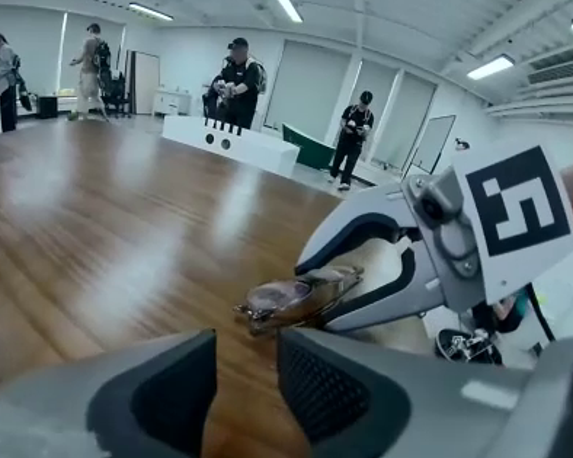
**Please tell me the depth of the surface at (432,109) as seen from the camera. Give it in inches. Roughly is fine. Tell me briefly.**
Maybe 143 in.

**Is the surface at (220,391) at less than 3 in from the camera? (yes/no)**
no

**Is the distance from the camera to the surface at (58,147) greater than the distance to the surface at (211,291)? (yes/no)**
yes

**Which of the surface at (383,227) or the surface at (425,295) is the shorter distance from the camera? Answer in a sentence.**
That's the surface at (425,295).

